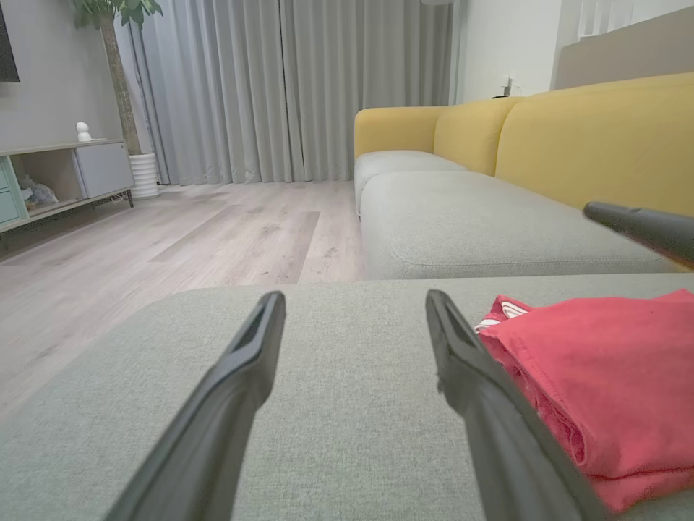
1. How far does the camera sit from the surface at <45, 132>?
229.8 centimeters
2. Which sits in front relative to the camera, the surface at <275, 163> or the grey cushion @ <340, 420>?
the grey cushion @ <340, 420>
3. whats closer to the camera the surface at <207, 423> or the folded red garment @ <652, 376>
the surface at <207, 423>
